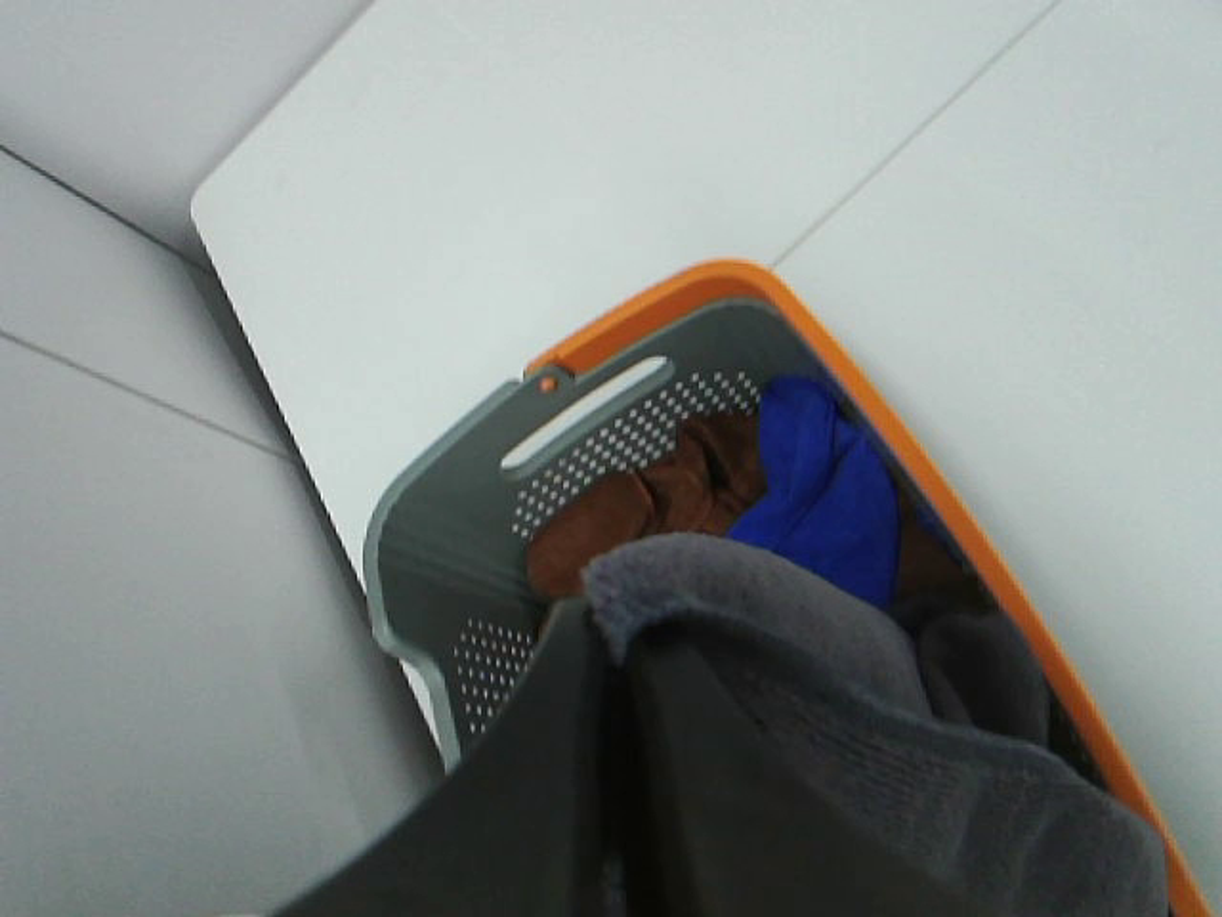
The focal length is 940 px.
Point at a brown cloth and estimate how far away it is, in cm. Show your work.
Position in the image: (694, 491)
Edges: (539, 591), (756, 441)
Apparent size = sqrt((756 - 539)^2 + (591 - 441)^2) = 264 px
Actual size: about 16.2 cm
Depth = focal length * actual size / apparent size = 940 * 16.2 / 264 = 57.7 cm
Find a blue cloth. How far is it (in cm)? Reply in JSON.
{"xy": [825, 514], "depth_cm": 51.2}
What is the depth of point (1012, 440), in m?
0.552
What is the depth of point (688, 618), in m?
0.112
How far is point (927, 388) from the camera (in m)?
0.586
